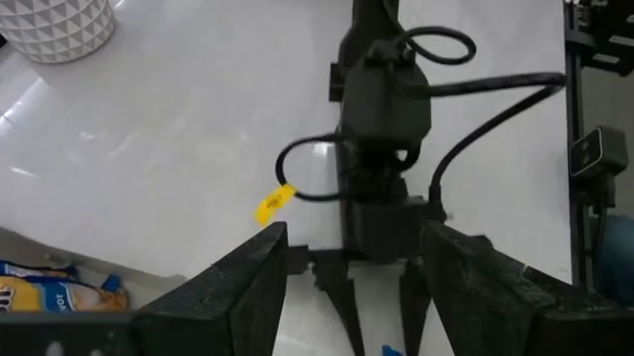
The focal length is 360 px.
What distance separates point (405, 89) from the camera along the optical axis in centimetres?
23.5

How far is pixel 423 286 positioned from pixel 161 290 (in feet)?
0.755

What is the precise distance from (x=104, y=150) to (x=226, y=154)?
0.136m

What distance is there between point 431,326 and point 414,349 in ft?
0.111

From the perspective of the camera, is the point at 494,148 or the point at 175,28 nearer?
the point at 494,148

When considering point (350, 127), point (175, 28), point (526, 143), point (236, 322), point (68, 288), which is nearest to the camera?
point (236, 322)

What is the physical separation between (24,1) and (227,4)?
23.7 centimetres

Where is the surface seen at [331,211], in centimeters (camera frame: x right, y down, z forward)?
(1.5, 3.4, 36.2)

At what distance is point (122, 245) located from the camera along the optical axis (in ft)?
1.127

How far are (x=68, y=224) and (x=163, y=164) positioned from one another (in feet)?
0.346

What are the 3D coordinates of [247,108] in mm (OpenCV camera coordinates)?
(-83, -83, 427)

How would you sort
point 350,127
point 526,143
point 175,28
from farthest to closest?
point 175,28 > point 526,143 > point 350,127

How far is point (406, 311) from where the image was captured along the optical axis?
29.0 centimetres

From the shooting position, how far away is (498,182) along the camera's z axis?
0.378 meters

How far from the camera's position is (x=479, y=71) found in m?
0.460

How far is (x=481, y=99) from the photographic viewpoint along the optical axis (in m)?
0.435

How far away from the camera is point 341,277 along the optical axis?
28.3 cm

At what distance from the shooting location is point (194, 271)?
1.087 feet

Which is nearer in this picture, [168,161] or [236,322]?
[236,322]

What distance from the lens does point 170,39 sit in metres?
0.486

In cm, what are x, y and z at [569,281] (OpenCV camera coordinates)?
(23.6, 9.7, 32.5)

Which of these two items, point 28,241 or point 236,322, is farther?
point 28,241

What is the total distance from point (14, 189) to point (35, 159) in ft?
0.123
